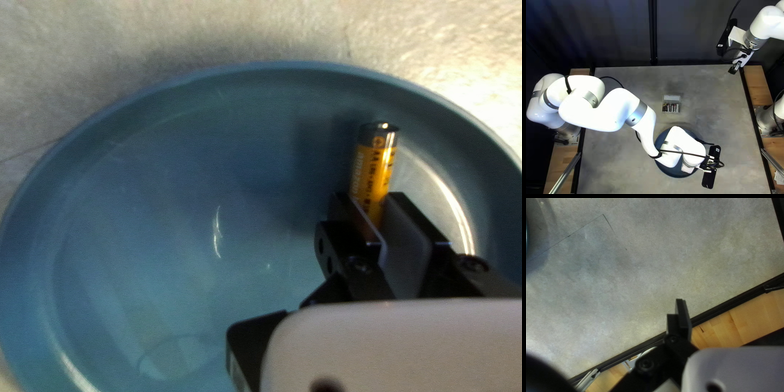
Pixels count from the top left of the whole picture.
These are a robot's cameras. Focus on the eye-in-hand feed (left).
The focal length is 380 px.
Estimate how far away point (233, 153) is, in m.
0.16
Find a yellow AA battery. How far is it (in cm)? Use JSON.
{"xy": [373, 163], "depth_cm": 13.9}
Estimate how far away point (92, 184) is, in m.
0.17
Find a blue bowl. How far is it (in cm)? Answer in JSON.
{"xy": [35, 229], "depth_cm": 17.0}
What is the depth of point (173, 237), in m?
0.18
